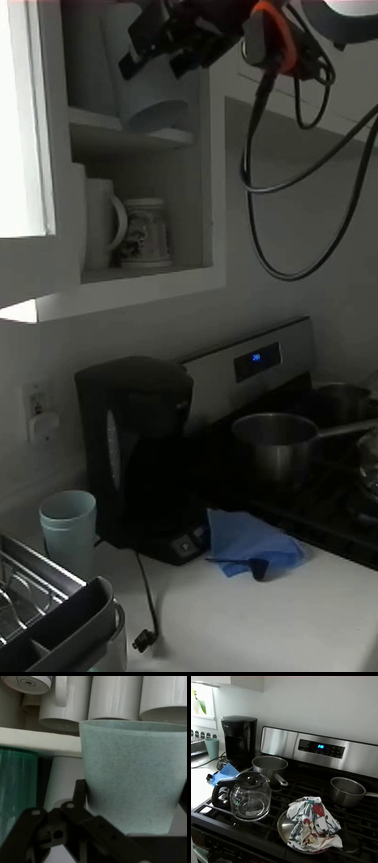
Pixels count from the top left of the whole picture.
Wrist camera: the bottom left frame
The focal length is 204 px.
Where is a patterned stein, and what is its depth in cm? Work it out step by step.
Location: (27, 679)
Opposite edges: (1, 678), (52, 678)
Size in the image = 52 - 1 = 51 px
Physical size ~ 7.1 cm
Distance from the camera = focal length * physical size / size in the image = 204 * 7.1 / 51 = 28.4 cm
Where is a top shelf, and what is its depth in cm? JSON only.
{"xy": [13, 740], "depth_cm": 22.0}
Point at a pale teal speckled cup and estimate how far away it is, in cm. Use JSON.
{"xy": [139, 757], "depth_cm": 11.9}
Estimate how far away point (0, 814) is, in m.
0.240
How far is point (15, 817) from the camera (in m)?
0.249
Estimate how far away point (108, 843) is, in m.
0.083
